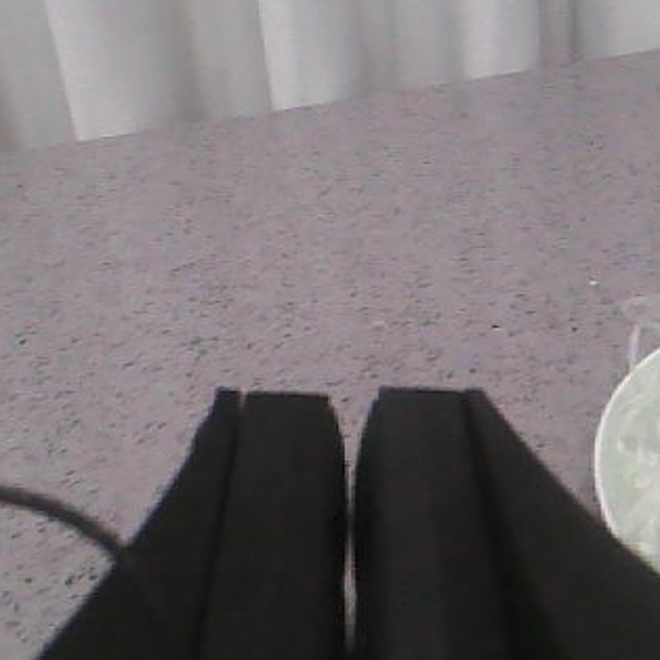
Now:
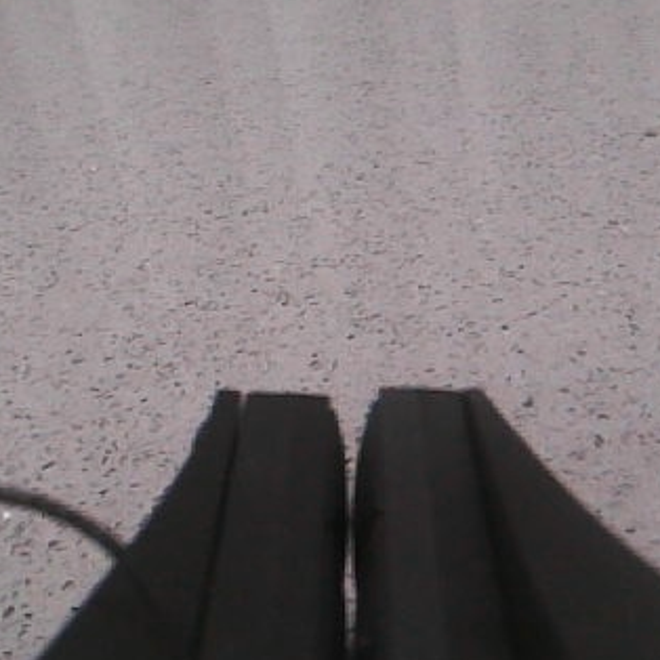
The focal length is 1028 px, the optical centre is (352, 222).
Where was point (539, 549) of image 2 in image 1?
on the gripper
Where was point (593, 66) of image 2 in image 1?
[429, 314]
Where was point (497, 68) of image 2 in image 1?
[331, 317]
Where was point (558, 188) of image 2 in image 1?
hidden
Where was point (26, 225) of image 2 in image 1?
out of view
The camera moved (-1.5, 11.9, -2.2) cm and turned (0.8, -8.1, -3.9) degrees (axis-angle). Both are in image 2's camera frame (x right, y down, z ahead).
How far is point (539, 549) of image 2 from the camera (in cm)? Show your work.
Match in image 1: it moves with the camera, so can't triangulate
Depth ≈ 8.1 cm
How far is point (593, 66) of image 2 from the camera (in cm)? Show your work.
Match in image 1: (429, 314)
Lens distortion: small
With the camera's turn undone = (429, 314) rotated by (-0.8, 8.1, 3.9) degrees = (571, 341)
Disparity in y = 341 - 66 = 275 px
Pixels from centre = 341 - 222 = 119 px
Depth = (focal length * move down - pixels from centre * move ahead) / disparity = (1028 * 11.9 - 119 * (-2.2)) / 275 = (12233.2 - (-261.8)) / 275 = 12495 / 275 = 45.4 cm
